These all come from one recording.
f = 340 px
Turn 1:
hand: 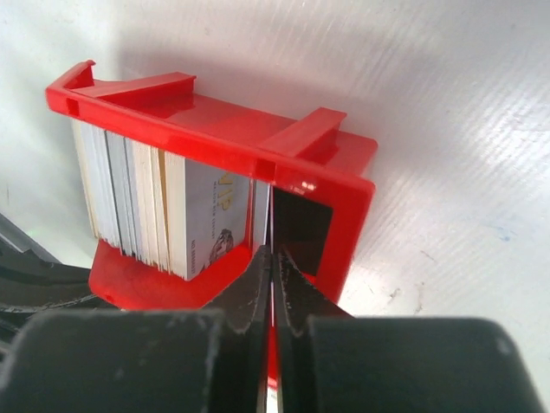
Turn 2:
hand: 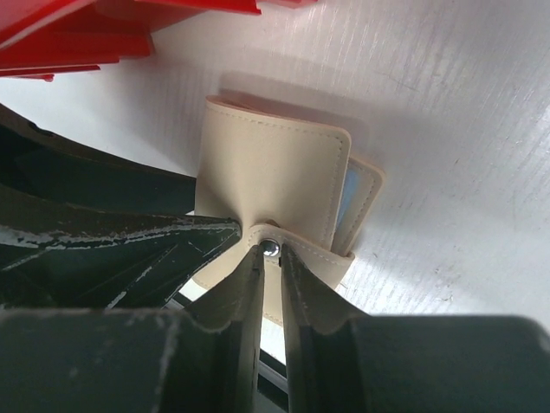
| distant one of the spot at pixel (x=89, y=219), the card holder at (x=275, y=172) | The card holder at (x=275, y=172). |
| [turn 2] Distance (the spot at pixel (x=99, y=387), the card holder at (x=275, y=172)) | 13 centimetres. |
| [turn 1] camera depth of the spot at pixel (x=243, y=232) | 22 centimetres. |
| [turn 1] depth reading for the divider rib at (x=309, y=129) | 14 centimetres. |
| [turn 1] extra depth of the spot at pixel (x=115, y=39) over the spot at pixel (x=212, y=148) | 10 centimetres. |
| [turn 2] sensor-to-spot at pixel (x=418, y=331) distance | 3 centimetres. |
